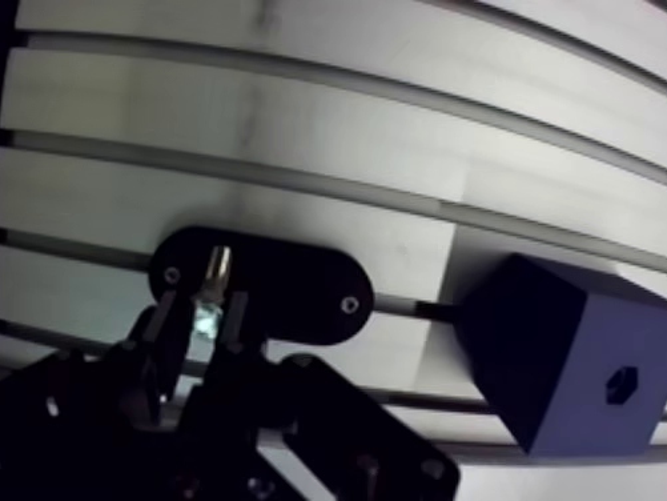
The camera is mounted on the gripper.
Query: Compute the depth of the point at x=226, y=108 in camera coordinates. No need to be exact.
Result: Approximately 218 millimeters.
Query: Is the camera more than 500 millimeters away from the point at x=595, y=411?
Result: No.
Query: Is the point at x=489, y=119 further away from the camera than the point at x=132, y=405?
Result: Yes.
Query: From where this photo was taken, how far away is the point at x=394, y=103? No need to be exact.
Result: Approximately 225 millimeters.
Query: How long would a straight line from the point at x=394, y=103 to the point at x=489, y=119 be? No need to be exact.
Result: Approximately 50 millimeters.
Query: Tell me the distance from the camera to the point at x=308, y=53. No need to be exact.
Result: Approximately 216 millimeters.
